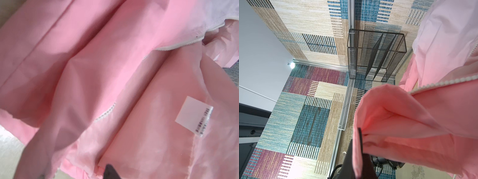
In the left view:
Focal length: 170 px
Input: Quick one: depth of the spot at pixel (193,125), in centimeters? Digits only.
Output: 22.9
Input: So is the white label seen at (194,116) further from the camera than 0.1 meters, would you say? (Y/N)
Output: Y
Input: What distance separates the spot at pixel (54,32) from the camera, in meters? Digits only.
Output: 0.089
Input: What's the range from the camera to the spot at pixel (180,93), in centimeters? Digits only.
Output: 24.9
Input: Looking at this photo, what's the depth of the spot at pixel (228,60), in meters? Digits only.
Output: 0.508
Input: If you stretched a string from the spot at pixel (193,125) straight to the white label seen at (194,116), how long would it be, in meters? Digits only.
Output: 0.010
